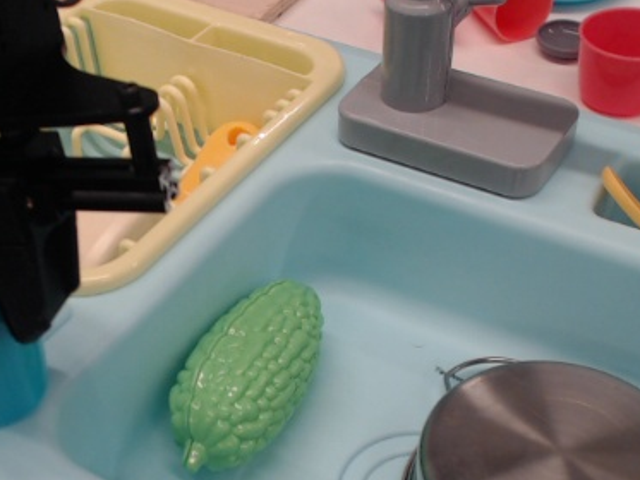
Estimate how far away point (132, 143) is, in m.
0.245
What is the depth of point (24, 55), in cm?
25.4
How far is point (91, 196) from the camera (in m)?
0.256
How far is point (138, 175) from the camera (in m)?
0.249
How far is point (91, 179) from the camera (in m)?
0.252
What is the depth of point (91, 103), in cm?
24.1
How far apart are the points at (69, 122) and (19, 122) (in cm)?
1.2
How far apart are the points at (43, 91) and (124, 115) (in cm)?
2.6
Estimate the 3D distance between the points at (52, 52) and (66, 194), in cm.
3.9
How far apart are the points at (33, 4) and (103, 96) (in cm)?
3.5
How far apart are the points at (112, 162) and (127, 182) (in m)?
0.009
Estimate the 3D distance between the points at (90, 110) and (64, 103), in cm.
0.8
